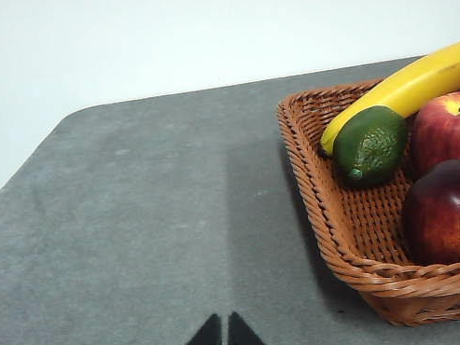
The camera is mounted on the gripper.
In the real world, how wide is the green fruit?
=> 2.1 inches wide.
